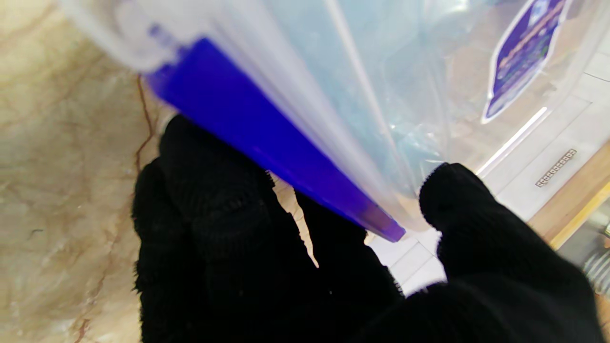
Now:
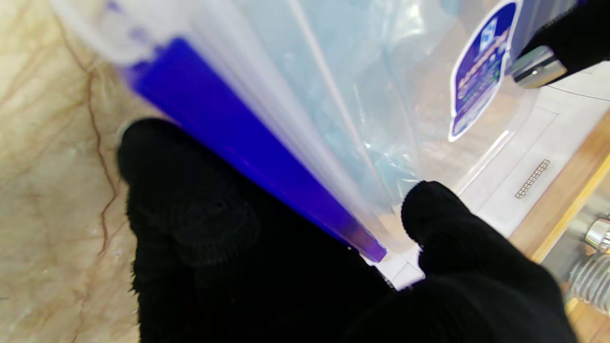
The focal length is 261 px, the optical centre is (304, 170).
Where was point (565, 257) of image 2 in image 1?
[582, 247]
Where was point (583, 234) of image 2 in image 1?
[603, 226]
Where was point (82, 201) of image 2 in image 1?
[119, 136]
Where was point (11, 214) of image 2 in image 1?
[50, 141]
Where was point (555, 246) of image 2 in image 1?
[572, 236]
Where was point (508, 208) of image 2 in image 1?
[527, 195]
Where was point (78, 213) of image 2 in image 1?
[114, 149]
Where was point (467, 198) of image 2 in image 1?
[486, 183]
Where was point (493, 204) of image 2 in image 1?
[512, 190]
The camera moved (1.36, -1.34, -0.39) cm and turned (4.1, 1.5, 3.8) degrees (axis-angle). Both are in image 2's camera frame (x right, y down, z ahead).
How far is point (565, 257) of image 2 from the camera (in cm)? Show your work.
Same point in image 1: (582, 247)
Lens distortion: too large to triangulate
Depth ≈ 34.0 cm
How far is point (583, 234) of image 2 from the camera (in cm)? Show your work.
Same point in image 1: (603, 226)
Lens distortion: too large to triangulate
Depth ≈ 33.8 cm
